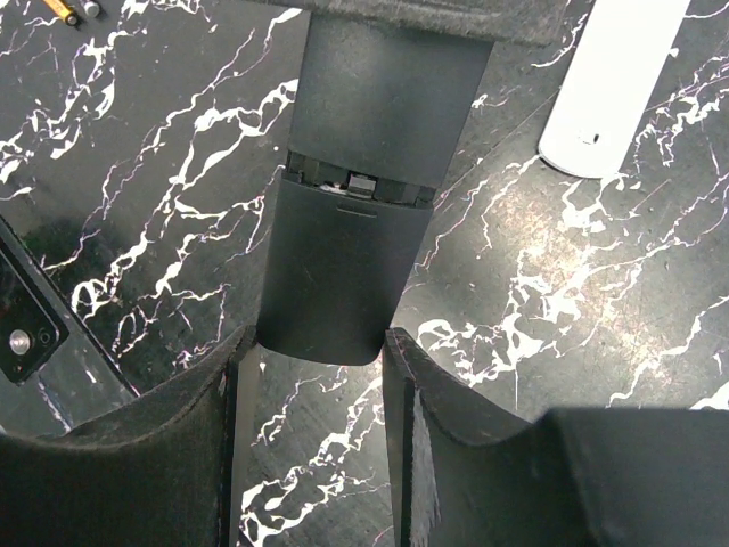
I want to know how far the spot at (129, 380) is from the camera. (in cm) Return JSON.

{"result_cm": 37.3}

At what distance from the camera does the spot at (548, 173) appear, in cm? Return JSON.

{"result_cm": 29.8}

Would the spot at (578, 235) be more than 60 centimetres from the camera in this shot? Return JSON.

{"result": false}

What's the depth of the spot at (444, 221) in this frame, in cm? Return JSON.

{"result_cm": 31.4}

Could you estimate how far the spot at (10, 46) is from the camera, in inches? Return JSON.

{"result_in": 15.2}

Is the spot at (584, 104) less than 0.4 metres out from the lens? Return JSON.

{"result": true}

